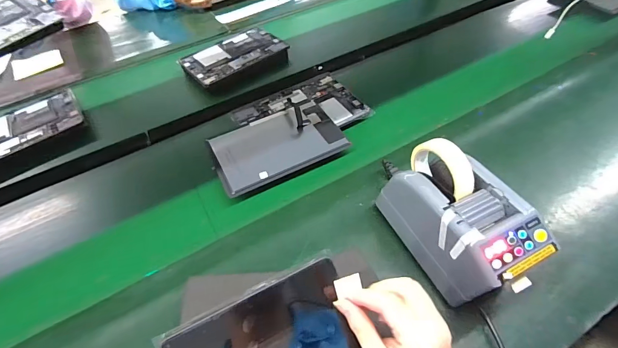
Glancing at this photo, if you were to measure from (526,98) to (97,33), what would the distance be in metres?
1.297

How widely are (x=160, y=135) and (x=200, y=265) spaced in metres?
0.345

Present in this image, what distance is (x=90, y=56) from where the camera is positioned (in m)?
1.134

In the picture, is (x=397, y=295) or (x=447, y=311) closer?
(x=397, y=295)

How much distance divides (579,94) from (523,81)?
0.111 metres

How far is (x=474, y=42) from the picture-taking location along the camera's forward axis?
1.451 m

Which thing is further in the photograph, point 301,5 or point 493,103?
point 301,5

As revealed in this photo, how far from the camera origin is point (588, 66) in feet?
2.640

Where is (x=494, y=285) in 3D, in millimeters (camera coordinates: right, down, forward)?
(210, 126, 378)

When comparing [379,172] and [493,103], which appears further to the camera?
[493,103]

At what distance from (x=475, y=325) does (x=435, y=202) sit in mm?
188

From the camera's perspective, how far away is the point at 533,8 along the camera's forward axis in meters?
1.128

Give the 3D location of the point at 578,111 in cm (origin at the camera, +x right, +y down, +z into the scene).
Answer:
(56.5, -13.1, 70.0)

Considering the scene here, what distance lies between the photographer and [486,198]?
0.436m

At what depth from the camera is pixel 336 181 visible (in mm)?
614

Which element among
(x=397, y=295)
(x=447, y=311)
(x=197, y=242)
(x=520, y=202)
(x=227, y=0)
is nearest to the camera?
(x=397, y=295)

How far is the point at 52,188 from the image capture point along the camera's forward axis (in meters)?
0.652

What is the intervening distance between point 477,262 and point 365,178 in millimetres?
257

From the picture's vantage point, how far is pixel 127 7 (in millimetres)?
1146

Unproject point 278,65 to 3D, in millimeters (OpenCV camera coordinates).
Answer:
(-84, -299, 921)

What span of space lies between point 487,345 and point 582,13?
3.193 ft

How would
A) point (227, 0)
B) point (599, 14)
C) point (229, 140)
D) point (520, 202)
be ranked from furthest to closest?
point (227, 0) → point (599, 14) → point (229, 140) → point (520, 202)

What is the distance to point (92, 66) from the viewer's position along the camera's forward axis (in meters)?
1.143
